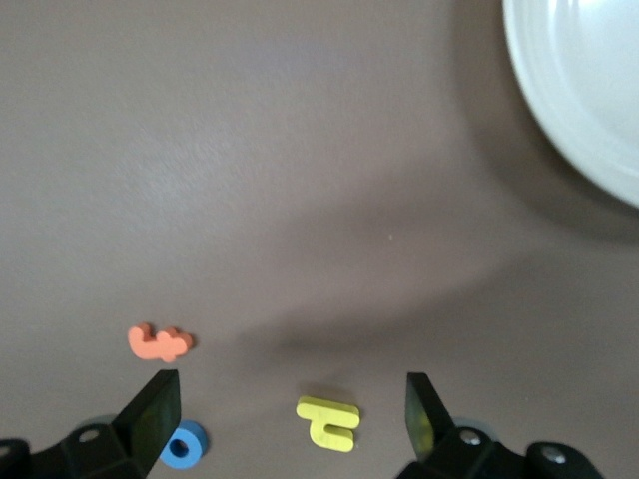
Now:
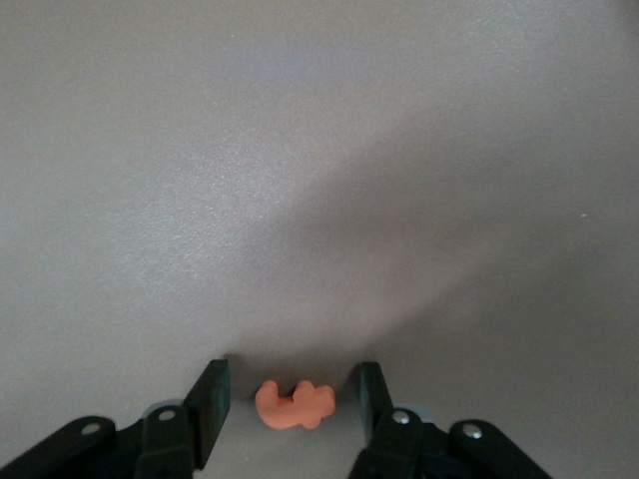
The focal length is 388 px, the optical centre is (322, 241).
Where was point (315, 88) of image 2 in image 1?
[203, 107]
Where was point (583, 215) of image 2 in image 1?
[388, 237]
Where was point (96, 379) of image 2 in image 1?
[12, 303]
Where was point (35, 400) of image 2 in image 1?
out of view
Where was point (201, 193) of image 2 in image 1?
[108, 173]
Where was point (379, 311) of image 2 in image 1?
[231, 284]
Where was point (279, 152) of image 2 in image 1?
[170, 152]
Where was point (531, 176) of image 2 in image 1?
[355, 202]
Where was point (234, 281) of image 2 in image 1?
[126, 245]
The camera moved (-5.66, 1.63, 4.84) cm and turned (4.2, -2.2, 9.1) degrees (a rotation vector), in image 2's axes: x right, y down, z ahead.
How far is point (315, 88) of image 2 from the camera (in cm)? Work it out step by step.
Same point in image 1: (203, 107)
Lens distortion: small
With the camera's turn undone = (203, 107) rotated by (-4.2, 2.2, -9.1) degrees = (205, 158)
Shift in x = 205 - 315 = -110 px
Pixels from centre = 205 - 322 = -117 px
Depth = (focal length * move right - pixels from centre * move ahead) / shift = (388 * (-5.66) - (-117) * 4.84) / (-110) = (-2196.08 - (-566.28)) / (-110) = -1629.8 / (-110) = 14.8 cm
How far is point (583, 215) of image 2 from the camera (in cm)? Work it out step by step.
Same point in image 1: (388, 237)
Lens distortion: small
With the camera's turn undone = (388, 237) rotated by (-4.2, 2.2, -9.1) degrees = (404, 254)
Shift in x = 404 - 583 = -179 px
Pixels from centre = 404 - 322 = 82 px
Depth = (focal length * move right - pixels from centre * move ahead) / shift = (388 * (-5.66) - 82 * 4.84) / (-179) = (-2196.08 - 396.88) / (-179) = -2592.96 / (-179) = 14.5 cm
